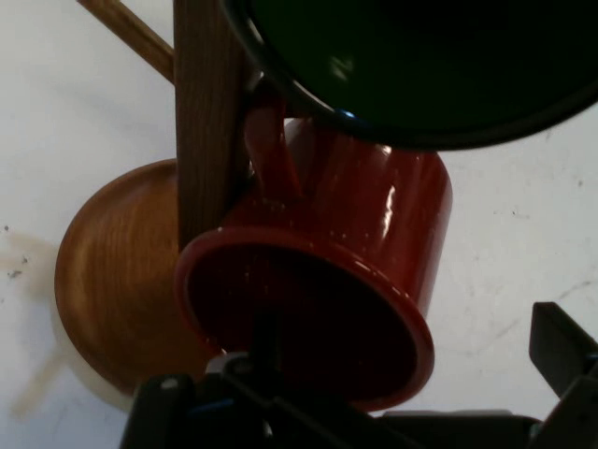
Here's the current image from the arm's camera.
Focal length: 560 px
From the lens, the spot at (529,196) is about 38 cm away.
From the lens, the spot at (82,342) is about 27 cm away.
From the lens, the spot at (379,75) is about 12 cm away.
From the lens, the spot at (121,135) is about 36 cm away.
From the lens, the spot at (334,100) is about 12 cm away.
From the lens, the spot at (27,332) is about 28 cm away.
